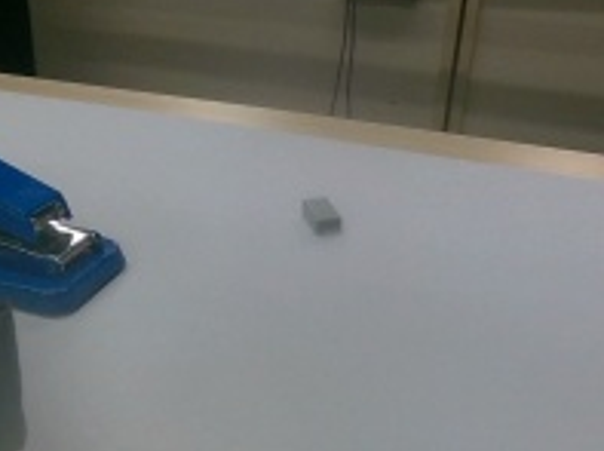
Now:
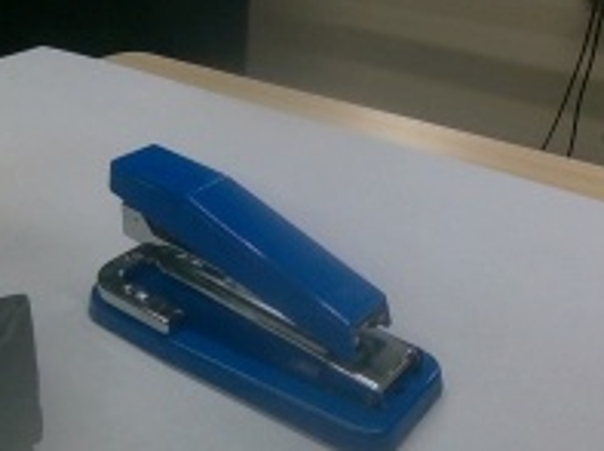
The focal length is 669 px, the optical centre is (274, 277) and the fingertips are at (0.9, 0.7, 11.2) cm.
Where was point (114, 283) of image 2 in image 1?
out of view
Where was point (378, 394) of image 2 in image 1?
[60, 265]
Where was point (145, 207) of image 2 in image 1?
out of view
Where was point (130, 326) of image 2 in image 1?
out of view
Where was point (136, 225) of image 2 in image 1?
out of view
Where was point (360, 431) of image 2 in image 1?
[47, 293]
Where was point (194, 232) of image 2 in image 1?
out of view
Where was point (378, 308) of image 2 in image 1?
[56, 202]
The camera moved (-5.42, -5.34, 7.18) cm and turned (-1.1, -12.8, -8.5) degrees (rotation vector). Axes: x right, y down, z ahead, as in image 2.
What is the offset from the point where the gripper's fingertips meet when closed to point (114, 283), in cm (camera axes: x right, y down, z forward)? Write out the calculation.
In image 1: out of view, so can't triangulate
Estimated depth ≈ 25.1 cm
Right of the camera = (x - centre x) · depth / focal length = (114 - 274) · 25.1 / 669 = -6.0 cm
Down from the camera = (y - centre y) · depth / focal length = (283 - 277) · 25.1 / 669 = 0.2 cm
From the fingertips = (right, down, depth) - fingertips = (-6.0, 0.2, 25.1) - (0.9, 0.7, 11.2) = (-6.9, -0.5, 13.9) cm
If I closed now, would that point be between the fingertips? no
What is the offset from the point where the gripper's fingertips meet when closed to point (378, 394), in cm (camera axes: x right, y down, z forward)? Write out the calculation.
In image 1: (60, 265)
Lens distortion: small
Corrected for the turn = (60, 265) rotated by (1.1, 12.8, 8.5) degrees = (220, 234)
Shift in y = 234 - 394 = -160 px
Pixels from centre = 234 - 277 = -43 px
Depth = (focal length · move down - pixels from centre · move ahead) / shift = (669 · (-5.34) - (-43) · 7.18) / (-160) = (-3572.46 - (-308.74)) / (-160) = -3263.72 / (-160) = 20.4 cm
Right of the camera = (x - centre x) · depth / focal length = (378 - 274) · 20.4 / 669 = 3.2 cm
Down from the camera = (y - centre y) · depth / focal length = (394 - 277) · 20.4 / 669 = 3.6 cm
From the fingertips = (right, down, depth) - fingertips = (3.2, 3.6, 20.4) - (0.9, 0.7, 11.2) = (2.3, 2.9, 9.2) cm
If I closed now, would that point be between the fingertips? no
